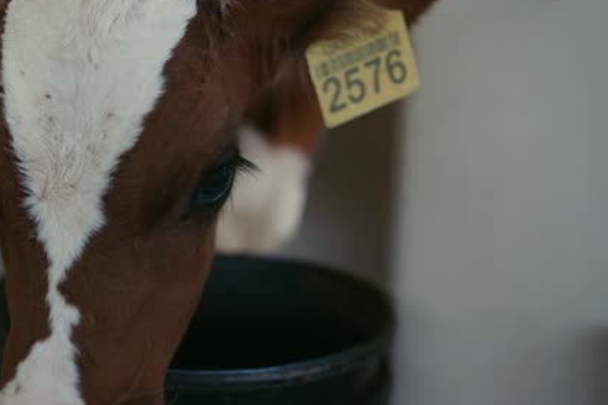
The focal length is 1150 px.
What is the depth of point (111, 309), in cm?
49.5
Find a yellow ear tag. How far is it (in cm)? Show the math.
Position in the image: (363, 67)
Opposite edges: (320, 103), (407, 32)
Span in the image = √((407 − 320)² + (103 − 32)²) = 112 px
Actual span ≈ 5.8 cm
Distance = focal length × actual span / span in the image = 1150 × 5.8 / 112 = 59.6 cm
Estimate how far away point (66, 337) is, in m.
0.487
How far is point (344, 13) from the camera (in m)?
0.581
